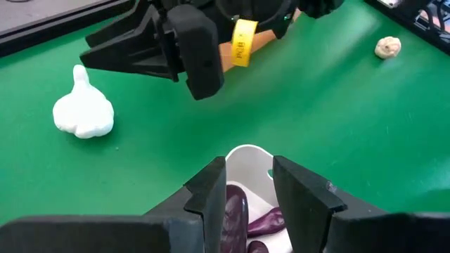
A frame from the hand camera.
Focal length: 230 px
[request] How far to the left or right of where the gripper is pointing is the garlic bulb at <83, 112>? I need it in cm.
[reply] left: 16.4 cm
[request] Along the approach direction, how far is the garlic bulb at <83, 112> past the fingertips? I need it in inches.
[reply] 5.3 in
